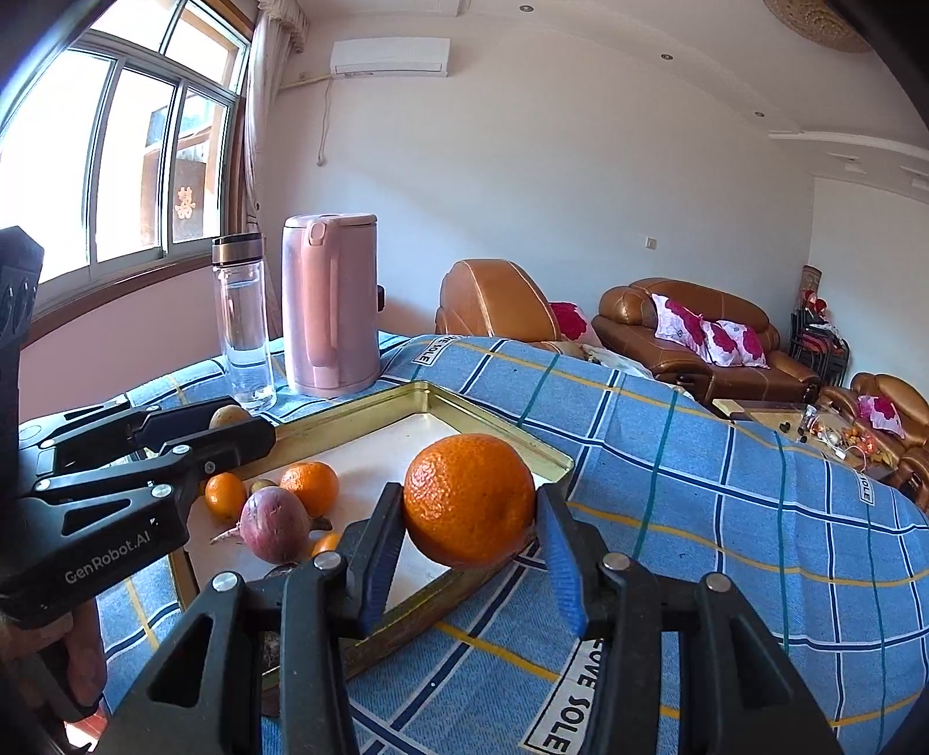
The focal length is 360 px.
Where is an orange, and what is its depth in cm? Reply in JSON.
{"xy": [469, 500], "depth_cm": 10.3}
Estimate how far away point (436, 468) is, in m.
0.11
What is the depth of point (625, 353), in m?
2.12
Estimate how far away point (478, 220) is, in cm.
225.8
